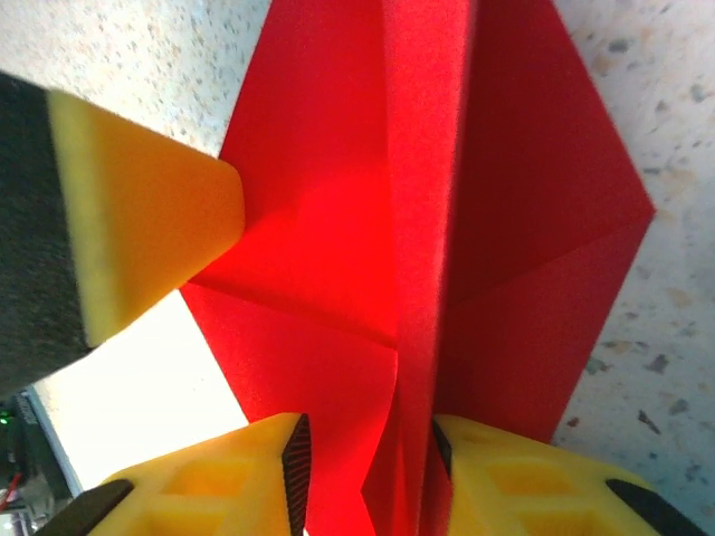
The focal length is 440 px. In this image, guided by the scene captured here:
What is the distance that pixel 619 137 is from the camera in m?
0.072

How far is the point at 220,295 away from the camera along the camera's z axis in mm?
153

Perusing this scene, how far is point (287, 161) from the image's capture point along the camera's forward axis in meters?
0.129

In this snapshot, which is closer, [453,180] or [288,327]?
[453,180]

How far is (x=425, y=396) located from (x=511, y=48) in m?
0.069

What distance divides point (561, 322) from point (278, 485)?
57 millimetres

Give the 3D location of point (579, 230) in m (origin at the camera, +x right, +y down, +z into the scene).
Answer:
(0.039, -0.008, 0.078)

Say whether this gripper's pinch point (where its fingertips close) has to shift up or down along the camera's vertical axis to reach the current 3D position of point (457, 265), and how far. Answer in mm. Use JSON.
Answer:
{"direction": "up", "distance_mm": 36}

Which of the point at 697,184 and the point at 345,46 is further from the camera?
the point at 345,46

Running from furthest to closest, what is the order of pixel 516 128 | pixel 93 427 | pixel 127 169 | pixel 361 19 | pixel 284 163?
pixel 93 427
pixel 284 163
pixel 361 19
pixel 516 128
pixel 127 169

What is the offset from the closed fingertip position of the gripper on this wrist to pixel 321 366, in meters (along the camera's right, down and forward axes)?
(-0.012, -0.007, 0.034)

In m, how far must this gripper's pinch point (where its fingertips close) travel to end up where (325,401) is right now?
0.035

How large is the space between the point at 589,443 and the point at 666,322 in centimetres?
2.6

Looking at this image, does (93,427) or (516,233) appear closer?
(516,233)

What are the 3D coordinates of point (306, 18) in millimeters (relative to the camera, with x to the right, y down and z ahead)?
(-14, -69, 117)

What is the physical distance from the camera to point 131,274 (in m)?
0.063

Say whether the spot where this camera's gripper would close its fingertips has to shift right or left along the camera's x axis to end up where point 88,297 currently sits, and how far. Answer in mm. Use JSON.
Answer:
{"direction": "left", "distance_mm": 38}

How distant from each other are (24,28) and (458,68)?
0.365 m

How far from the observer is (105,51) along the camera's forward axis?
8.41 inches

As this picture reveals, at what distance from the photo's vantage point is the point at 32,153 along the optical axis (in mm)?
52

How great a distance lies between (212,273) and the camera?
0.504ft

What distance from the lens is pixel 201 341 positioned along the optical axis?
0.167 m

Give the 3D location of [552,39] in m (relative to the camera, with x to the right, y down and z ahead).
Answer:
(0.035, -0.042, 0.078)

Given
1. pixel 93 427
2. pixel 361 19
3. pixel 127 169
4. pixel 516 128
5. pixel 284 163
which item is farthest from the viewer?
pixel 93 427

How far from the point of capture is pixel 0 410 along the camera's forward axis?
0.364 m

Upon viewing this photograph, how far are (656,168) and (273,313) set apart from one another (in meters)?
0.106
